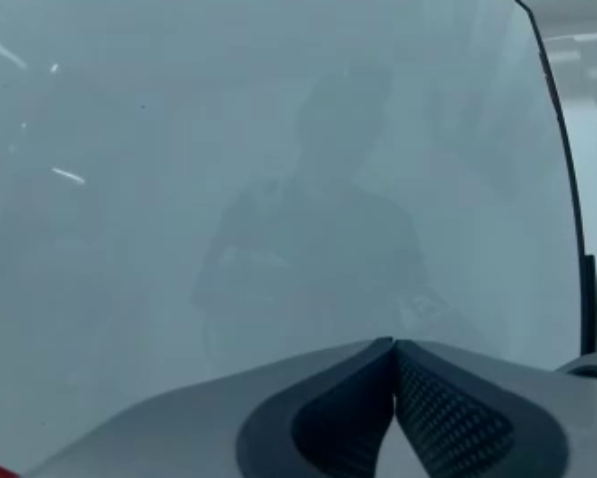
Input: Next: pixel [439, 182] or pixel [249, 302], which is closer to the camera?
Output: pixel [249, 302]
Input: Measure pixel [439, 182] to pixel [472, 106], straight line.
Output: 12.0 centimetres
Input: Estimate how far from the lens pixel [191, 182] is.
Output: 17.8 centimetres
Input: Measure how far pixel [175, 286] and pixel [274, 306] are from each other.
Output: 6.1 centimetres
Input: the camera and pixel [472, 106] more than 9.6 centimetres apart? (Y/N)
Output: Y
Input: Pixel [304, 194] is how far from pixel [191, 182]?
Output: 7.5 centimetres
